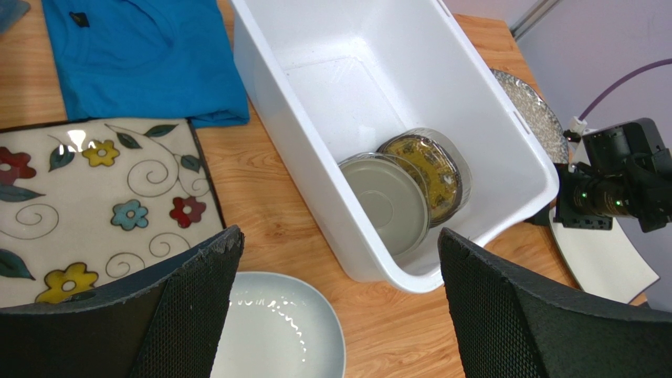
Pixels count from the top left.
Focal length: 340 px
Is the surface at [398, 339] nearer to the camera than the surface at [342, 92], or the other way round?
The surface at [398, 339] is closer.
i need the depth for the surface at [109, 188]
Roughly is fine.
Maybe 377 mm.
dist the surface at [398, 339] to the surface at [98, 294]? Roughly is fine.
That's roughly 425 mm.
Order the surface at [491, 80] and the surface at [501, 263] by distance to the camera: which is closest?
Closer: the surface at [501, 263]
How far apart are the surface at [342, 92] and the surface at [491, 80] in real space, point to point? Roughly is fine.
My estimate is 228 mm.
